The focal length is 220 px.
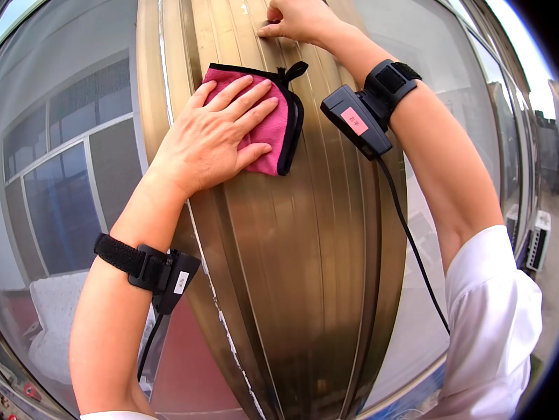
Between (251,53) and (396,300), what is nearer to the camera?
(251,53)

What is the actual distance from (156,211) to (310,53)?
0.971 ft

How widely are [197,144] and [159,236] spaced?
96mm

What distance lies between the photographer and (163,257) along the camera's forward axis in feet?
0.520

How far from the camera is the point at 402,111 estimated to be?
14.1cm

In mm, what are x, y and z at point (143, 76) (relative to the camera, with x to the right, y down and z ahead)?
(-160, -167, 187)

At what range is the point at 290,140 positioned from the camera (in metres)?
0.252

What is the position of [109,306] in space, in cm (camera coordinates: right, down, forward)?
(-12.0, 7.0, 10.7)

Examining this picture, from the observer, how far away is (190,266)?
0.200m

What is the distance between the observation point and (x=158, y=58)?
18.5 cm

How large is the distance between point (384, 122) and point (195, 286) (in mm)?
281

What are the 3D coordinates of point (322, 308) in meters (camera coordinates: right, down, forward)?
(0.139, 0.302, 0.613)

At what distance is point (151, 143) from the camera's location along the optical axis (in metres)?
0.204

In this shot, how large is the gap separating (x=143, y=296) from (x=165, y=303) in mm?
43

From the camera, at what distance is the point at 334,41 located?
0.154 metres

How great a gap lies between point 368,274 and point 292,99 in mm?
301

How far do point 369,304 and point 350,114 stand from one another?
33.7 centimetres

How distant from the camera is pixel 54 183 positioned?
1.108m

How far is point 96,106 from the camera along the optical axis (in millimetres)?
1988

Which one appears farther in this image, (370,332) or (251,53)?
(370,332)
